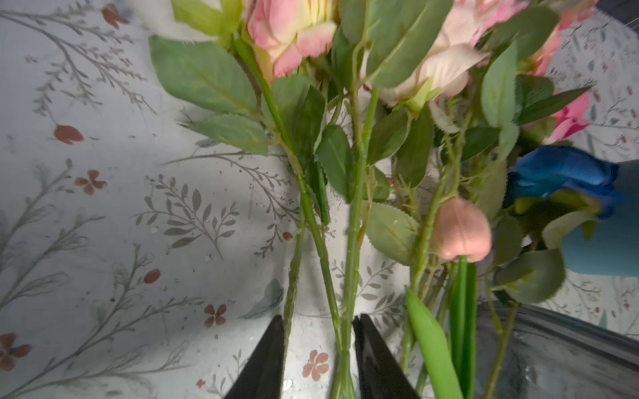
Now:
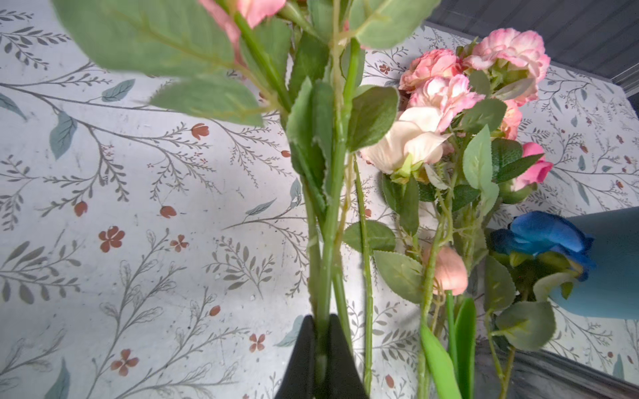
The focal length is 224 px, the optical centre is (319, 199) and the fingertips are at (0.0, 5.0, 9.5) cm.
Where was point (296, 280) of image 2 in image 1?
[268, 236]
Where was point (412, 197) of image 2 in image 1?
[420, 138]
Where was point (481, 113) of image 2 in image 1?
[518, 29]
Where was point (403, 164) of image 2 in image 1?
[417, 92]
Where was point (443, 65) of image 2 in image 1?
out of view
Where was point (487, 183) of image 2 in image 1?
[507, 121]
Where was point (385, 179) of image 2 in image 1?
[385, 114]
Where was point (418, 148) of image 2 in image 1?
[439, 70]
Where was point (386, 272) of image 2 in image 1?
[373, 227]
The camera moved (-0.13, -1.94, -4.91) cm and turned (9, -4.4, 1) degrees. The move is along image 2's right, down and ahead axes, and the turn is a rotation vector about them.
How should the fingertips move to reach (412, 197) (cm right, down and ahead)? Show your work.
In image 1: (420, 138)
Lens distortion: small, but non-square pixels can throw off triangulation
Estimated depth ≈ 20.4 cm
Right of the camera = (x − centre x) × depth / focal length = (412 − 319) × 20.4 / 224 = 8.5 cm
Down from the camera = (y − centre y) × depth / focal length = (197 − 199) × 20.4 / 224 = -0.2 cm
From the fingertips = (right, down, depth) − fingertips = (8.5, -0.2, 20.4) − (0.0, 5.0, 9.5) = (8.5, -5.2, 10.9) cm
Between the fingers? no
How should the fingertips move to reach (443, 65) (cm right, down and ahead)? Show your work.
In image 1: out of view, so can't triangulate
Estimated depth ≈ 23.4 cm
Right of the camera ≈ 13.0 cm
Down from the camera ≈ -13.1 cm
From the fingertips = (right, down, depth) − fingertips = (13.0, -13.1, 23.4) − (0.0, 5.0, 9.5) = (13.0, -18.1, 13.9) cm
Between the fingers? no
